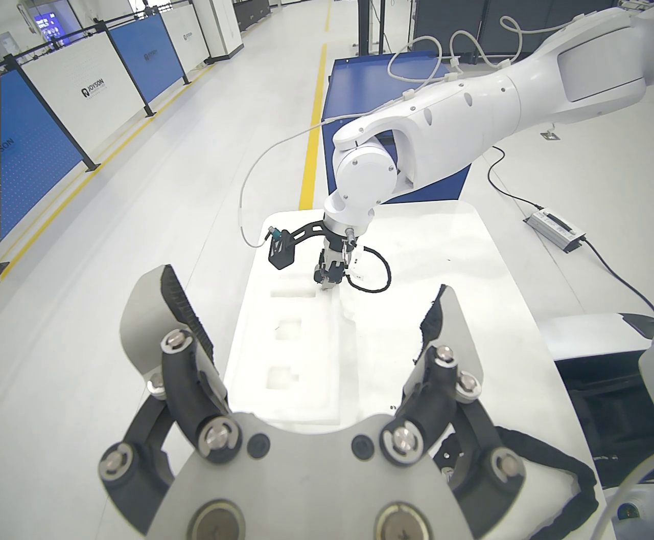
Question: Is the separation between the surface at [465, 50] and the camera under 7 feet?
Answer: No.

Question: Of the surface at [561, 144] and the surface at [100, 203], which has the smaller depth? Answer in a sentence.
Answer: From the camera's viewpoint, the closer of the surface at [561, 144] and the surface at [100, 203] is the surface at [561, 144].

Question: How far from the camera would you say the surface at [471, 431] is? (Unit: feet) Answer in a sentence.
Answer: From the lens, the surface at [471, 431] is about 0.2 feet away.

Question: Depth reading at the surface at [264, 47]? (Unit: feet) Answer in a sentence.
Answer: The photo places the surface at [264, 47] at a depth of 16.5 feet.

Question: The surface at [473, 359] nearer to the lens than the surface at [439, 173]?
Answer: Yes.

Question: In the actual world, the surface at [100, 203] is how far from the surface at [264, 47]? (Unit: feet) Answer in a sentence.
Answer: The surface at [100, 203] and the surface at [264, 47] are 17.0 feet apart.

